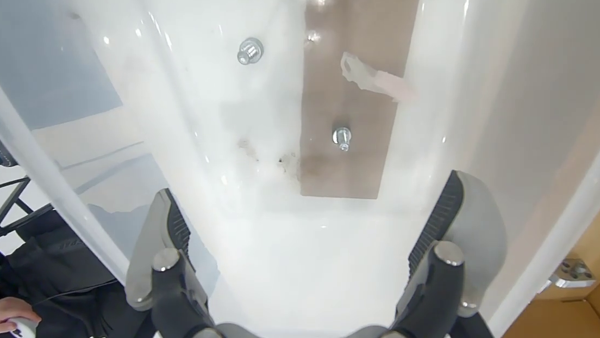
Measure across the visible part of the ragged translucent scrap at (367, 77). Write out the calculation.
Actual size ≈ 4.9 cm
Edge pixels: (340, 64), (410, 97)
Size in pixels = sqrt((410 - 340)^2 + (97 - 64)^2) = 77 px
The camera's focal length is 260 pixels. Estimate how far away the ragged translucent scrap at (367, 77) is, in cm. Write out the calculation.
Distance from the camera = focal length * actual size / size in pixels = 260 * 4.9 / 77 = 16.5 cm
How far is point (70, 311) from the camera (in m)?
0.69
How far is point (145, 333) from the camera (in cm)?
7.8
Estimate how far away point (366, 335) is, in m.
0.06
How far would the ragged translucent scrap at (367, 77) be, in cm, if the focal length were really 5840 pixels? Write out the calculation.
Distance from the camera = focal length * actual size / size in pixels = 5840 * 4.9 / 77 = 371.6 cm
